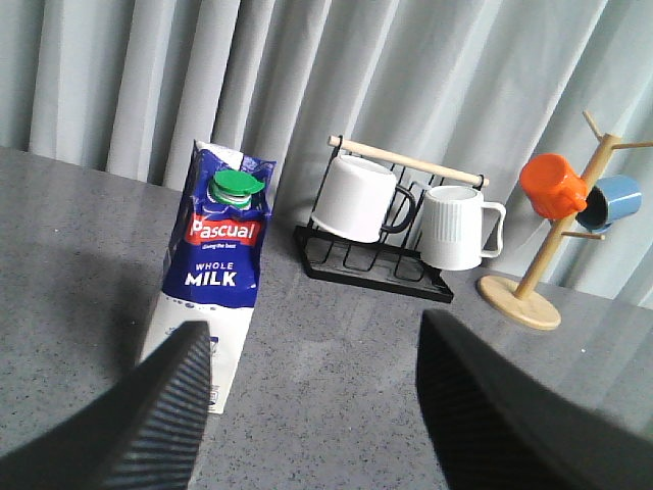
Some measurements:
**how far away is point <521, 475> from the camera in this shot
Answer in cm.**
Roughly 7.0 centimeters from the viewpoint.

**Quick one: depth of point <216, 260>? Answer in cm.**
It's roughly 34.8 centimeters from the lens.

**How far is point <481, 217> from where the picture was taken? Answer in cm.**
That's 67.3 centimeters.

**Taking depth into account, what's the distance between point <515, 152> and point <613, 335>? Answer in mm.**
Roughly 337 millimeters in a straight line.

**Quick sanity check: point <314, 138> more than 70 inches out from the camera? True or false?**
False

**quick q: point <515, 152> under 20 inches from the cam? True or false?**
False

